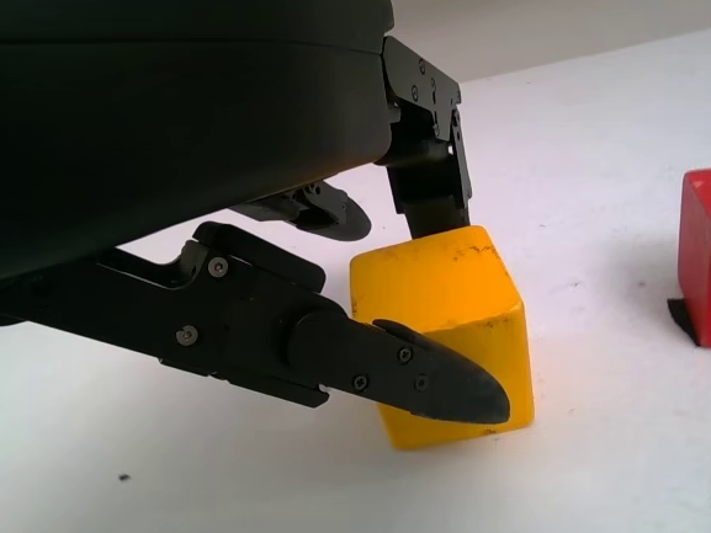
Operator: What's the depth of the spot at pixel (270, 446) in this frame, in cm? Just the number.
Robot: 17.2
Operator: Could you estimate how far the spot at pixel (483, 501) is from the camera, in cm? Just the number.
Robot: 13.6
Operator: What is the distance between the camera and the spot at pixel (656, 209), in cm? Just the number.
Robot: 24.0
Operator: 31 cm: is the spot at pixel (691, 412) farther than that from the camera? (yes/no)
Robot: no
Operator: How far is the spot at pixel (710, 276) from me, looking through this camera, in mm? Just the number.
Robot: 148
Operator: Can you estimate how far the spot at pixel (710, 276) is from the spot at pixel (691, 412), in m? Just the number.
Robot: 0.042
